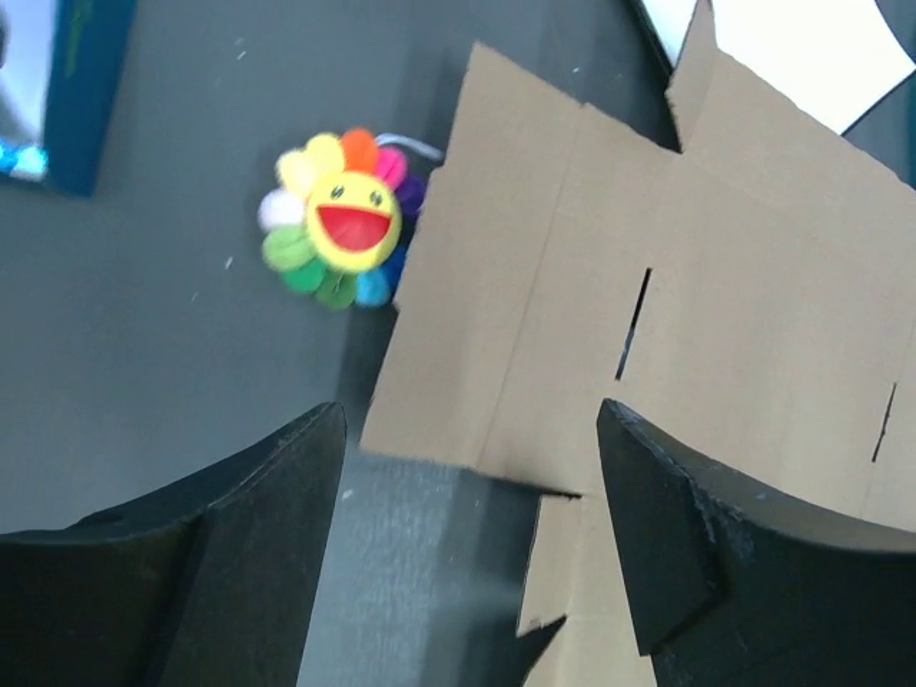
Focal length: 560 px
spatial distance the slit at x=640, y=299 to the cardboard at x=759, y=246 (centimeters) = 10
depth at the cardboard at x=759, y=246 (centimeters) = 32
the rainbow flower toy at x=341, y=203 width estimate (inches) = 2
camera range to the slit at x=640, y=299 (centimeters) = 28
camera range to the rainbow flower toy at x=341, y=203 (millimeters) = 218
